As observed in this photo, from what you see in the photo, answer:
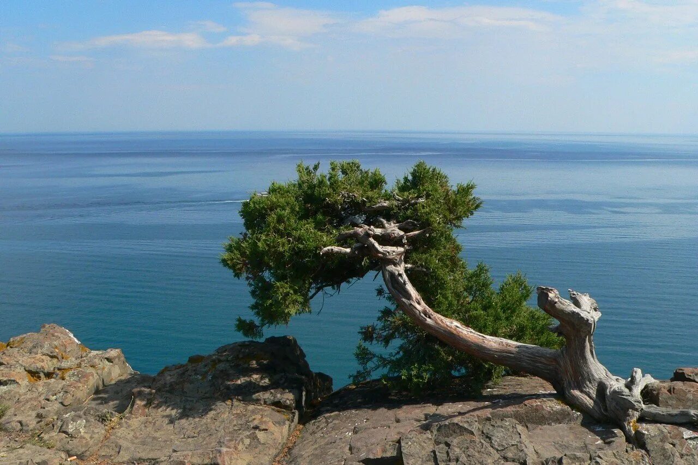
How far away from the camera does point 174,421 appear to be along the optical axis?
50.3 ft

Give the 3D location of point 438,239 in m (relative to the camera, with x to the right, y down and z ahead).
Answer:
(2.56, 0.20, 17.44)

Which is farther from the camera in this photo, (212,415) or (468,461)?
(212,415)

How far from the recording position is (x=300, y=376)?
55.8 ft

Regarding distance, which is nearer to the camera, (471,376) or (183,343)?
(471,376)

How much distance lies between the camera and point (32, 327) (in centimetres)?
2995

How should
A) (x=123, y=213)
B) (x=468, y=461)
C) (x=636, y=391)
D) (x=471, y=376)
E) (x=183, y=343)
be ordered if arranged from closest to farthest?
(x=468, y=461) < (x=636, y=391) < (x=471, y=376) < (x=183, y=343) < (x=123, y=213)

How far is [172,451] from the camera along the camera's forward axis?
13.9 metres

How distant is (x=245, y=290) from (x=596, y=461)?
27889mm

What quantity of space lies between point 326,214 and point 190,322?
1562cm

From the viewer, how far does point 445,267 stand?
1762 centimetres

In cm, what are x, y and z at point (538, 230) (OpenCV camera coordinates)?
(1625, -16, 5219)

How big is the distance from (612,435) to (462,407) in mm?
3371

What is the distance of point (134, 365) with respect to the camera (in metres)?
26.2

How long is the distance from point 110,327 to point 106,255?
1590 centimetres

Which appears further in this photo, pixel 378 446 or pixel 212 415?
pixel 212 415

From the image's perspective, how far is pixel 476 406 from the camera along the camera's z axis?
14492 mm

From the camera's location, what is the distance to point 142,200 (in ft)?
238

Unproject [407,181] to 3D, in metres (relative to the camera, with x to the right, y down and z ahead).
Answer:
(1.86, -1.62, 19.28)

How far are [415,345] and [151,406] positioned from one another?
7.18 metres

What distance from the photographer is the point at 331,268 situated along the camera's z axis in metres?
17.9

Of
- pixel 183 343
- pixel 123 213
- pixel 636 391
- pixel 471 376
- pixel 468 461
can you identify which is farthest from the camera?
pixel 123 213

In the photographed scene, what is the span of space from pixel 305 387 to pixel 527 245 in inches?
1286
